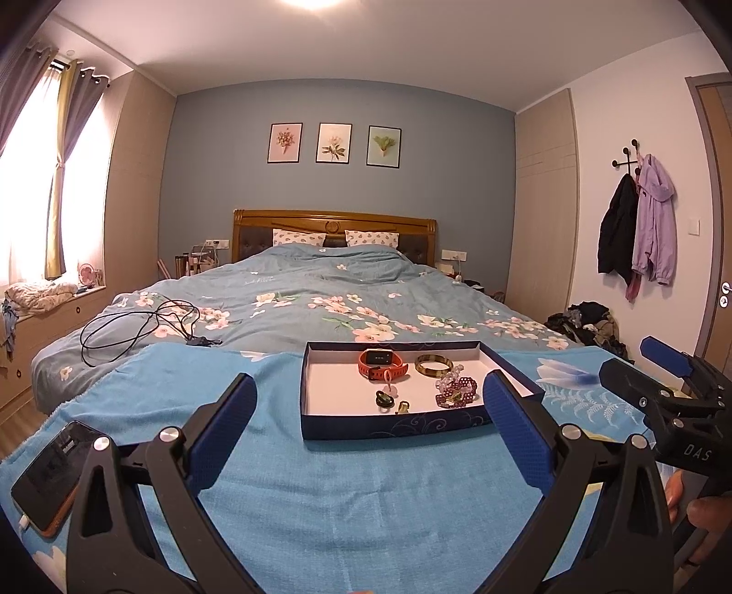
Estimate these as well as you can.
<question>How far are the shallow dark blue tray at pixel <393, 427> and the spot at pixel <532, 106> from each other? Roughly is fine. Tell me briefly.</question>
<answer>Best guess: 120 inches.</answer>
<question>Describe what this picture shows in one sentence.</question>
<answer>A bedroom with a large flowered bed, where an open gripper faces a shallow box of jewellery and a red-strapped watch on a blue cloth.</answer>
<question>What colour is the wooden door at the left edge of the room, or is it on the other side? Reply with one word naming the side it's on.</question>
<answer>Right</answer>
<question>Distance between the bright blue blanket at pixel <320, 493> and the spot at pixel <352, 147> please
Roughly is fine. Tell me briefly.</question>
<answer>Somewhere around 101 inches.</answer>
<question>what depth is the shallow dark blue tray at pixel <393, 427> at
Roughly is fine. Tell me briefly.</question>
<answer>About 10 inches.</answer>
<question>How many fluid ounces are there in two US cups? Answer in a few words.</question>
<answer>16 US fluid ounces</answer>
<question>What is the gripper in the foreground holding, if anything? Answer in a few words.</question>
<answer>Nothing, its jaws are open</answer>
